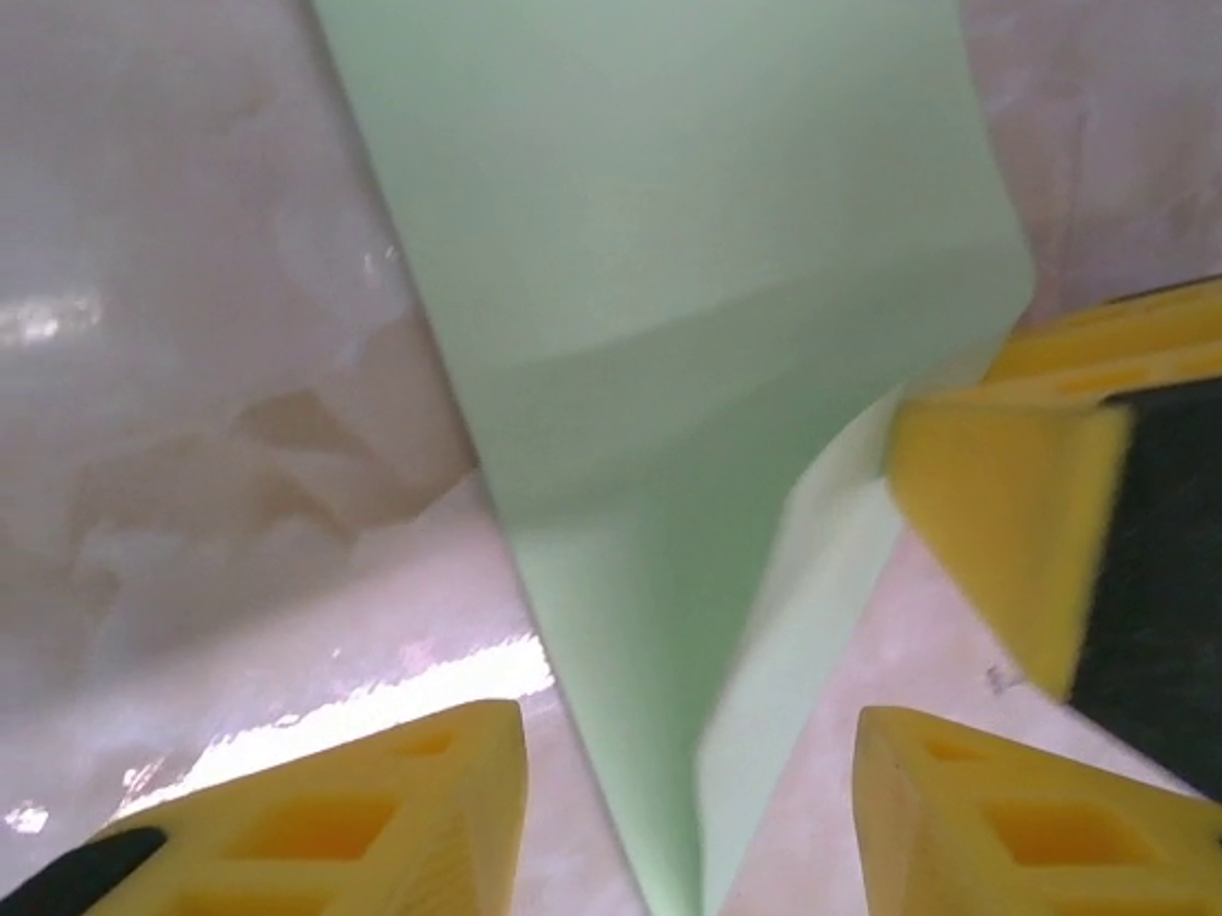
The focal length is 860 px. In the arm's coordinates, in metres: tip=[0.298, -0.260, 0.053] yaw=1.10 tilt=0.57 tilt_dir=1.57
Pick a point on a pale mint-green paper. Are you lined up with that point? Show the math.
Pale mint-green paper: pixel (672, 130)
Where the gripper would land: (558, 611)
Error right in the picture ≈ 0.018 m
Error up in the picture ≈ 0.069 m
Picture right, in the arm's axes = (cos(yaw), sin(yaw)) = (cos(1.10), sin(1.10)) = (0.454, 0.891)
Picture up, in the arm's axes = (-sin(yaw), cos(yaw)) = (-0.891, 0.454)
Move = error right × picture right + error up × picture up = 0.018 × (0.454, 0.891) + 0.069 × (-0.891, 0.454) = (-0.053, 0.047) m
New position = tip + move = (0.298, -0.260) + (-0.053, 0.047) = (0.245, -0.213) m
Distance to move = √((-0.053)² + 0.047²) = 0.071 m
Lined up (within 0.02 m)? 0.071 ≥ 0.02, so no
